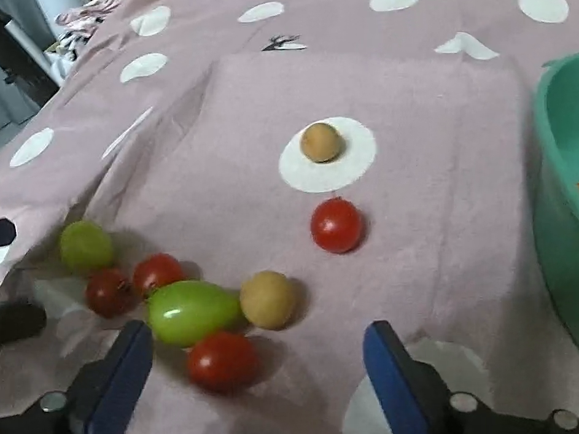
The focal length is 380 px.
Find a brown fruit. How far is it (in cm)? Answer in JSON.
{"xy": [268, 299], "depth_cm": 17.0}
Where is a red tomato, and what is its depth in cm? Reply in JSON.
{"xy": [224, 362], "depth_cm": 15.1}
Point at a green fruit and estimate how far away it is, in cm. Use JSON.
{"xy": [84, 243], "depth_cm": 22.3}
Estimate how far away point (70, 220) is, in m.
0.25
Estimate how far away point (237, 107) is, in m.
0.31
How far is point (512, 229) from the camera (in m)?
0.14
